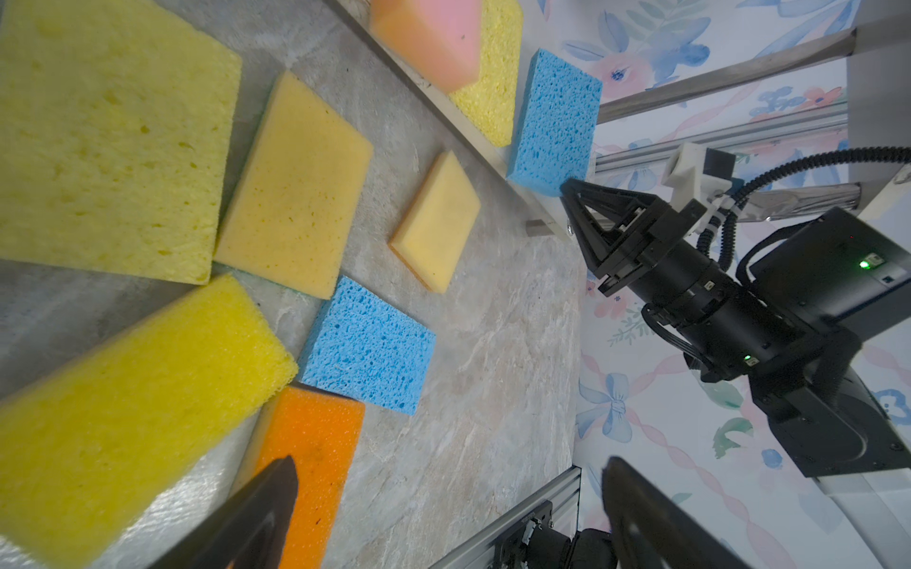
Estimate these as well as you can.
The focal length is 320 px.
In the camera on the hand, the bright yellow sponge at (485, 99) is how much up or down from the gripper center line?
A: 0.10 metres down
B: 0.10 metres up
Answer:
B: 0.10 metres up
Project the fingertip-to-unsqueezed sponge at (368, 348) vector onto the approach axis: how long is it?
A: 0.26 metres
B: 0.45 metres
C: 0.15 metres
D: 0.08 metres
Answer:
C: 0.15 metres
Do I correct left or right to get aligned with the unsqueezed sponge at (368, 348)?
A: left
B: right
Answer:
A: left
Please say whether the bright yellow sponge at (485, 99) lies to the right of the robot's hand.
A: Yes
B: No
Answer:
A: Yes
Please say if the orange sponge at (308, 425) is on the left or right of the tool.
A: right
B: left
Answer:
B: left
